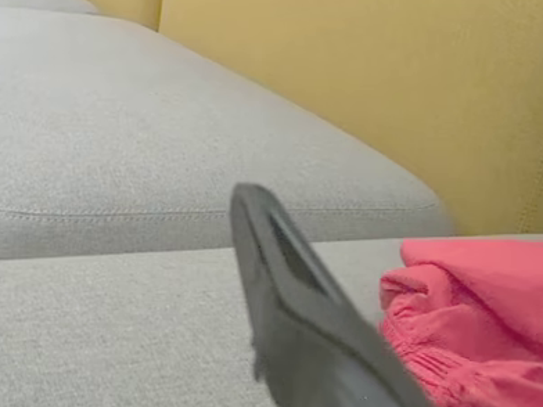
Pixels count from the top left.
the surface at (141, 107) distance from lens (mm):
788
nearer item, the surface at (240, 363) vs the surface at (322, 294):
surface at (322, 294)
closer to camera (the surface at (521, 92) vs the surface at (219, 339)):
surface at (219, 339)
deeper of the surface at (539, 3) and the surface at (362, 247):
surface at (539, 3)
